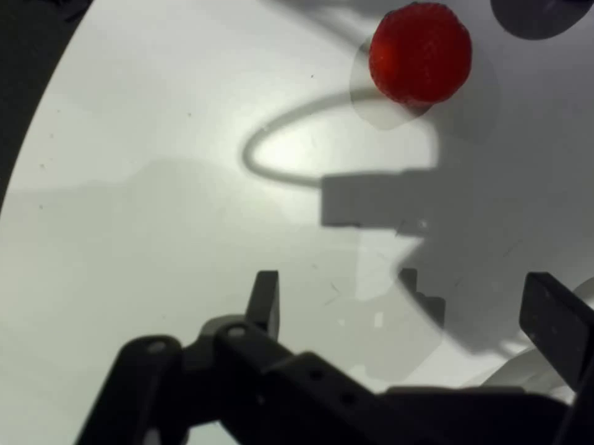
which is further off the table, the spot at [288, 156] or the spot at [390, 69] spot at [390, 69]
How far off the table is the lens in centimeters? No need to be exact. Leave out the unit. 25
